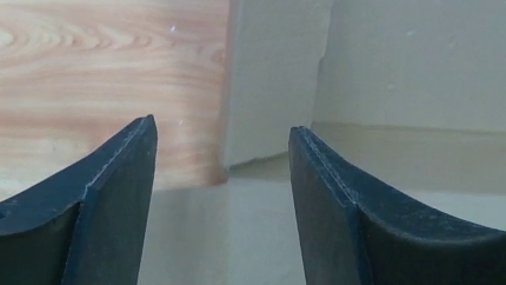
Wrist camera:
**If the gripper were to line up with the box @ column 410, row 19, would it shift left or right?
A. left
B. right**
B

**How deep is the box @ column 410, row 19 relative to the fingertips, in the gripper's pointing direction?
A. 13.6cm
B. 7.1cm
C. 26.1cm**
A

